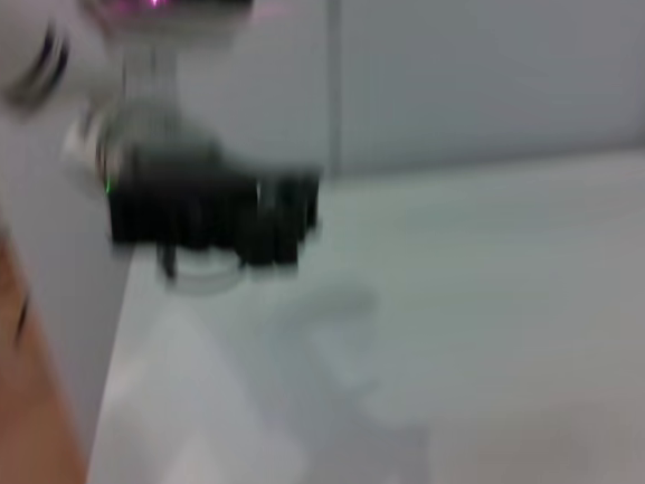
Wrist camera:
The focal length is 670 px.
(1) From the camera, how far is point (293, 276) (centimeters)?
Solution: 62.4
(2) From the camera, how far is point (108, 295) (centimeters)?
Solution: 86.3
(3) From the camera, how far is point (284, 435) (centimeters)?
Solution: 46.4
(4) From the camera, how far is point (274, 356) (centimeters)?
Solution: 53.3
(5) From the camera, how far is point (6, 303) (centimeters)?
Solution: 175.2
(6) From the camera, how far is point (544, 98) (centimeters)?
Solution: 81.4
